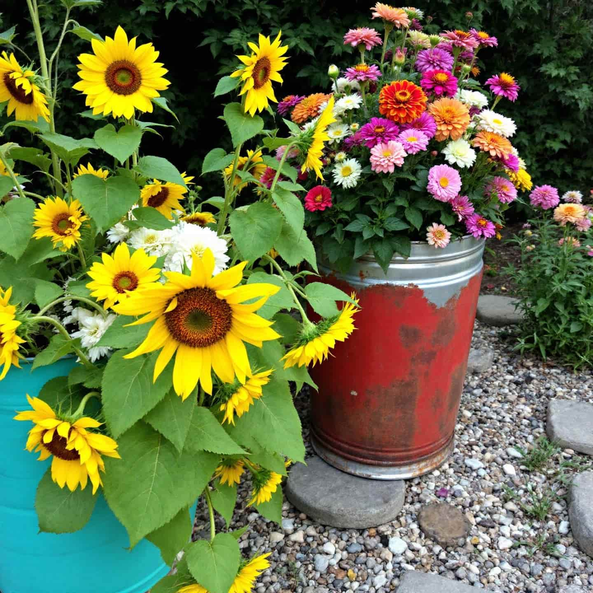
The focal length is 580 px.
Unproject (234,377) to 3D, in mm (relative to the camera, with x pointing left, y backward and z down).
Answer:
(116, -1075, 150)

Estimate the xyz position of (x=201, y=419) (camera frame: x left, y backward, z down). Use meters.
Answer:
(0.19, -1.18, 0.25)

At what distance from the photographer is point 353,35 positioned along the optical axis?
1997 mm

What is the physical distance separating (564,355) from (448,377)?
1.20 metres

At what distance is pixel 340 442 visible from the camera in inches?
81.2

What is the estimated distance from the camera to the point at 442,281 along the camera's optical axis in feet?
5.95

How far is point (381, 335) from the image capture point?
1.85m

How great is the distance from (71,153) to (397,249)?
940mm

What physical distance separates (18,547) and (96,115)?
1.05m

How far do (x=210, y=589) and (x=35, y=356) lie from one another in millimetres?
611

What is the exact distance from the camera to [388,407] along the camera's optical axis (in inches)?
76.8

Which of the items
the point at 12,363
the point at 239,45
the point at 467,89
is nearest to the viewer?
the point at 12,363

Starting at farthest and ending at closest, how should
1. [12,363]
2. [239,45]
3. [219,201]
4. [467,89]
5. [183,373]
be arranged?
[239,45], [467,89], [219,201], [12,363], [183,373]

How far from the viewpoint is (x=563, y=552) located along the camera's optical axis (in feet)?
5.84

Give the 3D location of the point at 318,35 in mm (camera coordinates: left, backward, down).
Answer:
(-118, -3041, -1374)

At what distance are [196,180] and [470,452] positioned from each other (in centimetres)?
227

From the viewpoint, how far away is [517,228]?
4.49 metres

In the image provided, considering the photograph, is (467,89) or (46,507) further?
(467,89)

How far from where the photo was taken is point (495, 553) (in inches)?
70.2

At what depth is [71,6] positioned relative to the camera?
1297 mm

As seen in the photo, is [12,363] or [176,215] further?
[176,215]

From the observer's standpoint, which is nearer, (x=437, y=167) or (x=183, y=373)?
(x=183, y=373)

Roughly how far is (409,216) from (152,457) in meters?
1.02
